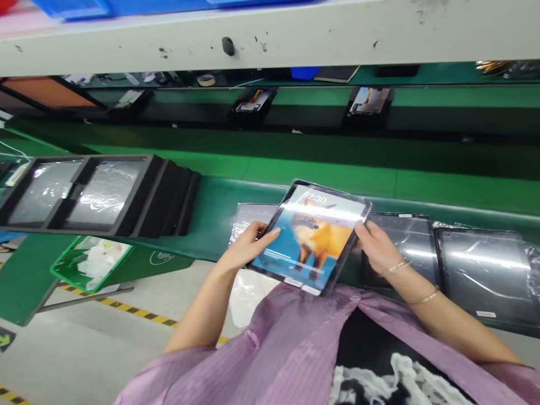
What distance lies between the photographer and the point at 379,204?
48.5 centimetres

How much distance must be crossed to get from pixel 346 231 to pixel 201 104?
0.951 metres

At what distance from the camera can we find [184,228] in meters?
0.617

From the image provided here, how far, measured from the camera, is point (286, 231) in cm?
33.6

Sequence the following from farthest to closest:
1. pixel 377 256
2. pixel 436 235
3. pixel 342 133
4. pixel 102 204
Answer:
pixel 342 133
pixel 102 204
pixel 436 235
pixel 377 256

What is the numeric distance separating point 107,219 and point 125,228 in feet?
0.237

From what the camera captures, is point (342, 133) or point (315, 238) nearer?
point (315, 238)

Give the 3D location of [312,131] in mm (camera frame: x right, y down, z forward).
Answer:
(161, -345, 648)

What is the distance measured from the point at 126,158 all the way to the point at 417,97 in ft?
3.287

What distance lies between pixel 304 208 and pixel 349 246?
0.400ft

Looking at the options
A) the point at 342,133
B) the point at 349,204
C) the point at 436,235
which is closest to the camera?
the point at 349,204

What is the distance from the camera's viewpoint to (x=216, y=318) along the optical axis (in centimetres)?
28.6

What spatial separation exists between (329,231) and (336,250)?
0.145 ft

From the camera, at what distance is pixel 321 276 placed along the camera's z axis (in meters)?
0.309

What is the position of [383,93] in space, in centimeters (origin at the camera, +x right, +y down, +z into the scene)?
(42.6, -53.7, 62.6)

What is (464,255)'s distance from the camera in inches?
14.85

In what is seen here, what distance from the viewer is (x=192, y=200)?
0.651 metres

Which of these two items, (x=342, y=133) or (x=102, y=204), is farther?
(x=342, y=133)

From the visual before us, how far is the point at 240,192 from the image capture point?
2.045ft

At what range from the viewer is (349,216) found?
0.317 meters

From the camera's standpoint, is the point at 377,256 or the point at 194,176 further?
the point at 194,176

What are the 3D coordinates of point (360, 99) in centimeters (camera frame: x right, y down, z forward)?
(34.3, -51.3, 64.0)

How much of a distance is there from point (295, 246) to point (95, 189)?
1.975 feet
